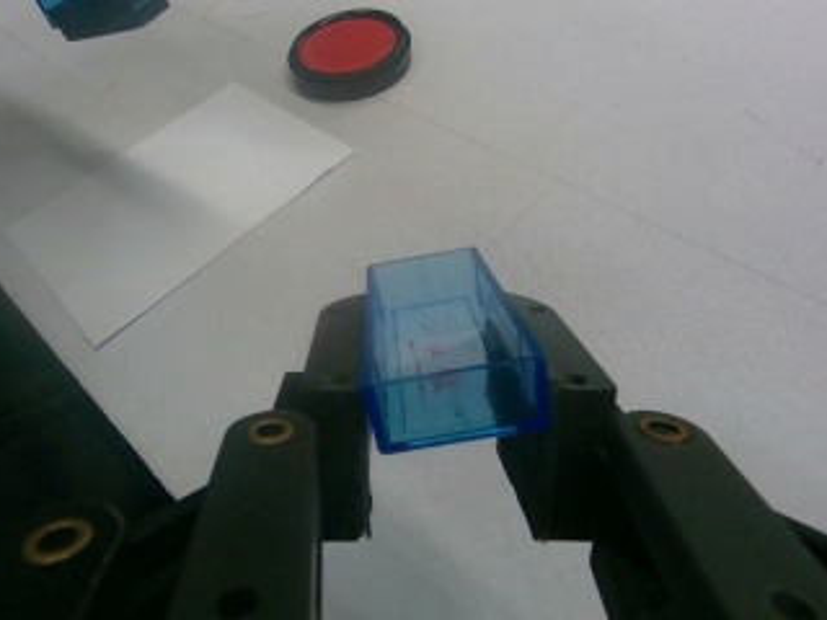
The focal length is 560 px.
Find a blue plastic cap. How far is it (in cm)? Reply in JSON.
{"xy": [453, 381], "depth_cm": 7.8}
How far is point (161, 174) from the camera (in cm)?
28.9
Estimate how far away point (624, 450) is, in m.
0.07
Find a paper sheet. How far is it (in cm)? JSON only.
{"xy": [148, 220], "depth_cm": 27.0}
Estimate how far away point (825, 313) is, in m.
0.20
